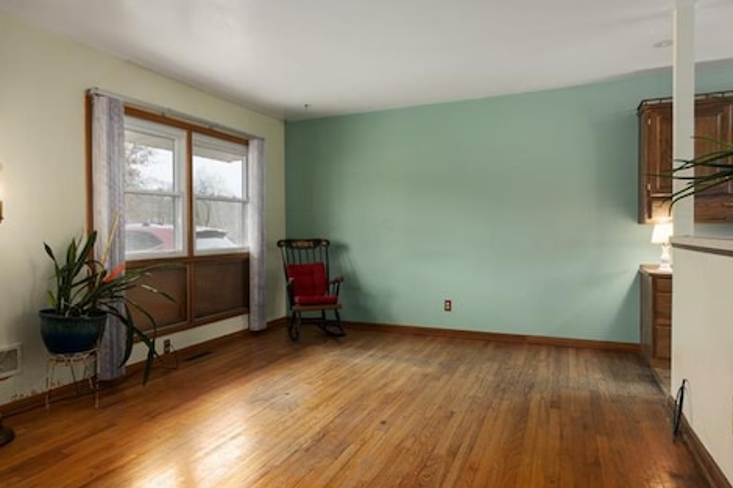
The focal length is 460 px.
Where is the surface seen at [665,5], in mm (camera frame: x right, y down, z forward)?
(1806, -1452, 2913)

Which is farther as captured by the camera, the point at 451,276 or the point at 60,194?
the point at 451,276

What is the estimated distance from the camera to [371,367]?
3.91 meters

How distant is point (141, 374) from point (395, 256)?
9.33 feet

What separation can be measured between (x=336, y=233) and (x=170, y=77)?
2.48 metres

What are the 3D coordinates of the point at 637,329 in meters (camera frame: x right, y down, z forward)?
(2.47, 0.78, 4.42)

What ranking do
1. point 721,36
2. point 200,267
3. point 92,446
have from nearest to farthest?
point 92,446
point 721,36
point 200,267

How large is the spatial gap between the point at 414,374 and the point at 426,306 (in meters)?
1.51

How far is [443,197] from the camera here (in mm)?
5050

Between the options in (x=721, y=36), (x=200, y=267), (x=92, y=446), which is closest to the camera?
(x=92, y=446)

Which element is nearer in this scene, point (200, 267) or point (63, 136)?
point (63, 136)

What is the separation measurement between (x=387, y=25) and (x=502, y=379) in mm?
2695

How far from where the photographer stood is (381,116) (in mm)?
5311

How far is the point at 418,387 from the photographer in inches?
134

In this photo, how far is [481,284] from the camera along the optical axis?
4.92 meters

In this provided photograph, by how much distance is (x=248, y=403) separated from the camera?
306 centimetres

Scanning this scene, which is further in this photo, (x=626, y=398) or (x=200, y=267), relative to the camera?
(x=200, y=267)

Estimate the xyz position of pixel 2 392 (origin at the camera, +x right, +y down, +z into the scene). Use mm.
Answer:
(-2260, 919, 2751)

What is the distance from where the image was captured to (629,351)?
174 inches

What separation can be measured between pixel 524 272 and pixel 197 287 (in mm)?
3238

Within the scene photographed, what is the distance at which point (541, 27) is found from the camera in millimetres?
3167

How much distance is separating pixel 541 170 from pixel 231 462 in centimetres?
386

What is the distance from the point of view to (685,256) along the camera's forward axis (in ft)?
9.00
